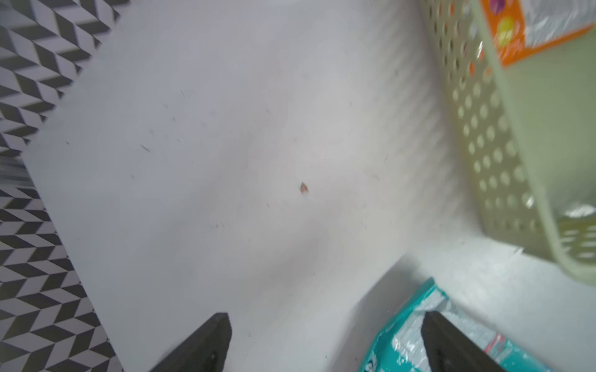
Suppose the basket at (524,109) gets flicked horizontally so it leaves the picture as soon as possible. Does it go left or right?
Right
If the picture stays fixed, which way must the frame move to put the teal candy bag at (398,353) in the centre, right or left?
Right
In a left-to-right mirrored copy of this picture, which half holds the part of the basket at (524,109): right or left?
Left
